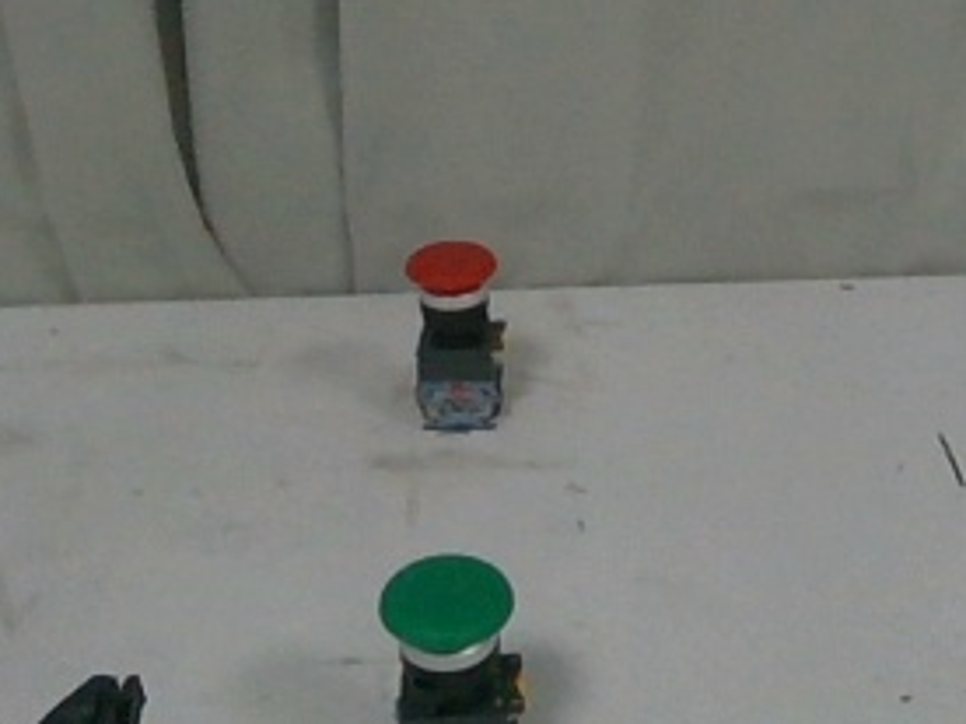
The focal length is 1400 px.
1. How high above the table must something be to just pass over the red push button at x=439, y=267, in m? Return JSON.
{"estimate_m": 0.074}
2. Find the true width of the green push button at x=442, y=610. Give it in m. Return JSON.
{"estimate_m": 0.035}
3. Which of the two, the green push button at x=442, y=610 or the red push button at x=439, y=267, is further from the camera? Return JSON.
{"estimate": "red push button"}
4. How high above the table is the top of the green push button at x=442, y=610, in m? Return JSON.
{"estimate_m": 0.078}
